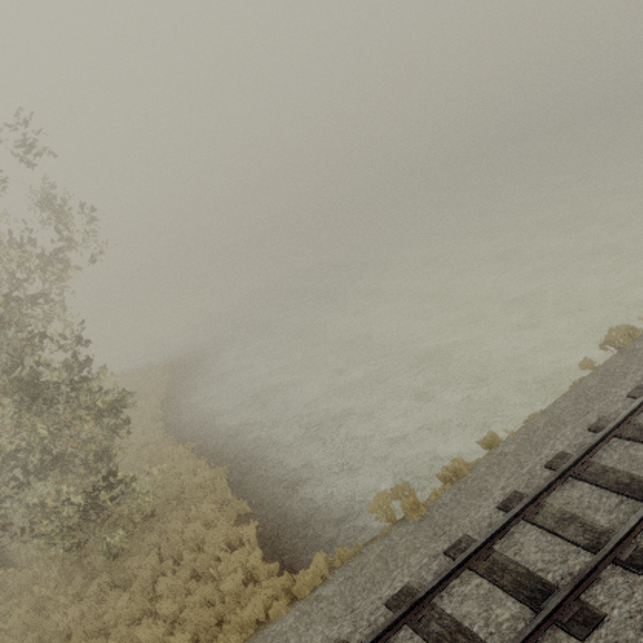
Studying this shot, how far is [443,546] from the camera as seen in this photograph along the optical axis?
8521 mm

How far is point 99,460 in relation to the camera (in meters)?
13.0

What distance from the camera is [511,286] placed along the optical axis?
23533 mm

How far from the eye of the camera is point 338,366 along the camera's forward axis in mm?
20853

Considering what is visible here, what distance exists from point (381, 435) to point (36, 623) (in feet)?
33.0

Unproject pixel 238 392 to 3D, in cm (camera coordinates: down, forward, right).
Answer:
(328, 2173, -377)

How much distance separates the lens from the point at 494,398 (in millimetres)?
14582

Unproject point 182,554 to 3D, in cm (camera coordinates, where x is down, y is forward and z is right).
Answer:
(593, 1177, -353)

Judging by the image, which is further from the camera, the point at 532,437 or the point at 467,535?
the point at 532,437

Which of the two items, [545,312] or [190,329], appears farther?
[190,329]

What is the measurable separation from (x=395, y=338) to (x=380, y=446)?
27.9 ft

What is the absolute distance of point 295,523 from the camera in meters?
11.6

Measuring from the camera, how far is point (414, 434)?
14.0m

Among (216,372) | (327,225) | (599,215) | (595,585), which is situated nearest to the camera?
(595,585)

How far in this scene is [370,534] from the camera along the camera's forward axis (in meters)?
10.5

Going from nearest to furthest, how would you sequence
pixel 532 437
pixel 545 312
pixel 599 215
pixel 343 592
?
pixel 343 592, pixel 532 437, pixel 545 312, pixel 599 215

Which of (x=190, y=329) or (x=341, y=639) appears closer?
(x=341, y=639)

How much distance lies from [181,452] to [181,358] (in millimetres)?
14301

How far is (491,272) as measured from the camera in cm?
2647
